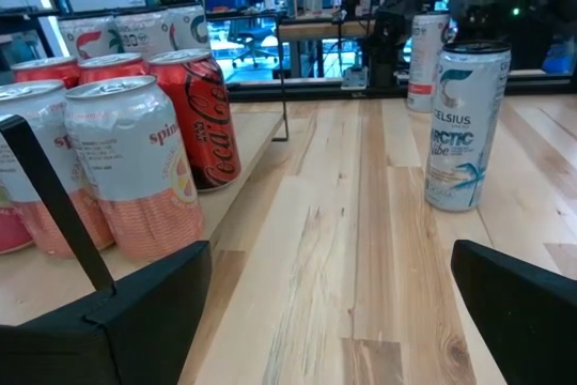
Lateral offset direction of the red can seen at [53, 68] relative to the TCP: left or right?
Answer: Left
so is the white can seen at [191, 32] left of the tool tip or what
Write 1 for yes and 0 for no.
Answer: 1
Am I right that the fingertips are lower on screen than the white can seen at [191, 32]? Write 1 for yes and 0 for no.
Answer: 1
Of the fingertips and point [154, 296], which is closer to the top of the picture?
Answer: The fingertips
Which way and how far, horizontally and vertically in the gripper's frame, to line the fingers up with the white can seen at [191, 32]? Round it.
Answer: Left: 13 cm, up: 10 cm
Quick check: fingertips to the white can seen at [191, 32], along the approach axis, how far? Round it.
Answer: Approx. 33 cm
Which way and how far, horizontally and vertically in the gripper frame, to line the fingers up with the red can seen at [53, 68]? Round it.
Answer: Left: 22 cm, up: 6 cm
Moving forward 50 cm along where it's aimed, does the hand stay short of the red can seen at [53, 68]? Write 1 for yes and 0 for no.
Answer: 0
